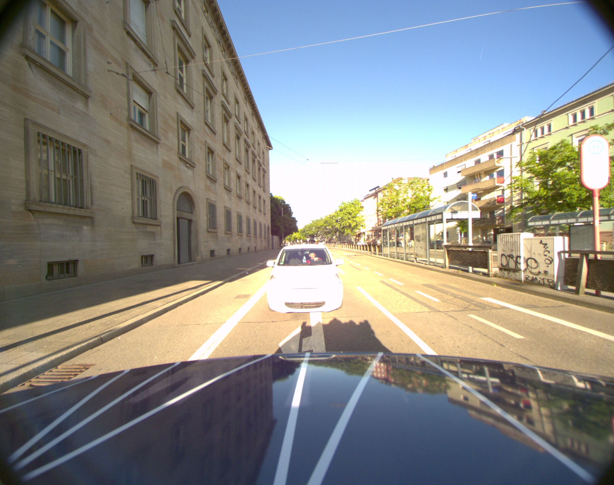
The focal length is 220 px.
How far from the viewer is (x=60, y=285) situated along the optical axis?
6.43 meters

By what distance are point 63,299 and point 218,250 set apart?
1163 centimetres

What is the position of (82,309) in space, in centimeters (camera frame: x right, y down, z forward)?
(-548, 157, 522)

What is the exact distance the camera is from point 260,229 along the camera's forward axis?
32.7 m

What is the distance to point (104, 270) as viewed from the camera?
25.7 feet

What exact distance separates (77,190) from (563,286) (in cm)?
1421

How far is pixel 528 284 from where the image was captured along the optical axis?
603 cm

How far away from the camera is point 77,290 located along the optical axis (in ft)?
22.6

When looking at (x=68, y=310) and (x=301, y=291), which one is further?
(x=68, y=310)

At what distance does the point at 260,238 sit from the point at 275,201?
77.0 ft

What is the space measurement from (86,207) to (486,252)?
44.0 ft

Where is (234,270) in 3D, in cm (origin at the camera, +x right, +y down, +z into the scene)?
(-428, 150, 1246)

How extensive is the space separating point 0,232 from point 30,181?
4.95 ft

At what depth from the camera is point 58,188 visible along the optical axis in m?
6.72

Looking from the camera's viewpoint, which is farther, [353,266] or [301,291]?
[353,266]

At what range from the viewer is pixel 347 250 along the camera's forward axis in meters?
32.9

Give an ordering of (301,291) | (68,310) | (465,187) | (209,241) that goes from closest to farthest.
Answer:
(301,291) → (68,310) → (209,241) → (465,187)

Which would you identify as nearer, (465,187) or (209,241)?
(209,241)

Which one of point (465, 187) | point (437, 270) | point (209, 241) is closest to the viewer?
point (437, 270)

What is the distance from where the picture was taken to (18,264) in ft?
18.1

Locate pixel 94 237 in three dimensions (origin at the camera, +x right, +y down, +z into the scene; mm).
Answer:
(-7415, -261, 7482)

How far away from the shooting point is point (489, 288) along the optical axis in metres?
6.65

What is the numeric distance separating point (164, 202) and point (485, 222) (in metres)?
39.1
